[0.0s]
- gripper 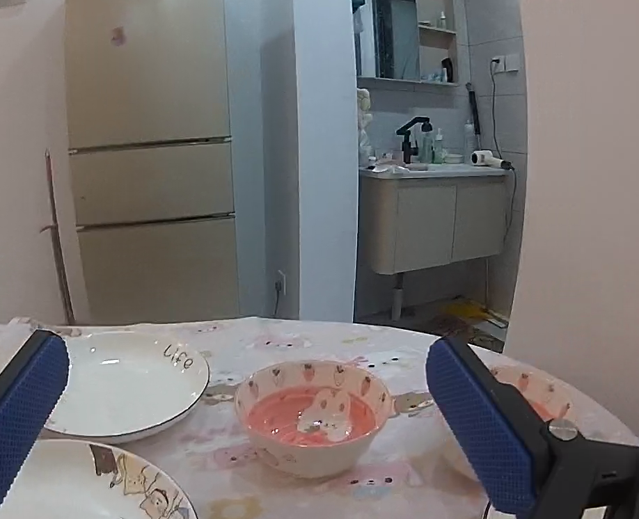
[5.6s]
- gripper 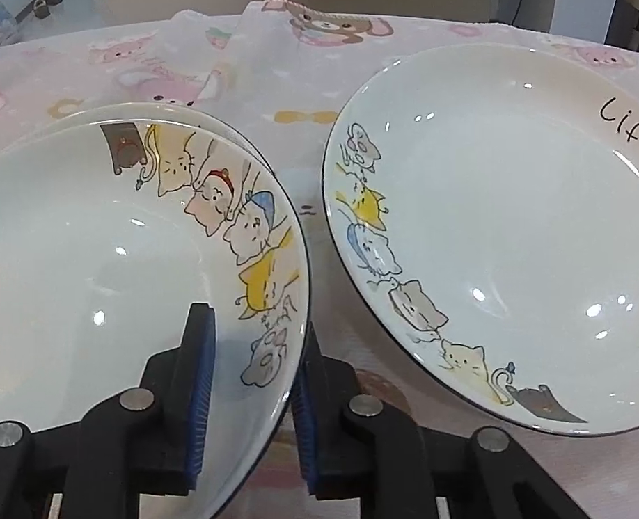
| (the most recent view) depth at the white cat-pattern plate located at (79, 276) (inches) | 6.4 |
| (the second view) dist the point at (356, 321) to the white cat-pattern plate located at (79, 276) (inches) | 4.6 |
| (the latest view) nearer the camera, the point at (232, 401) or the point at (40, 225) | point at (232, 401) |
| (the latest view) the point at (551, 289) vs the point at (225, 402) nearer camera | point at (225, 402) |
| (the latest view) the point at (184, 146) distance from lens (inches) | 6.7 |
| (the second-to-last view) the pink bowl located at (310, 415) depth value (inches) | 14.5 |
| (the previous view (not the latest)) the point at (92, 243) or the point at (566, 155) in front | point at (566, 155) |
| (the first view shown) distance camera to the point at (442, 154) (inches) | 84.4 |
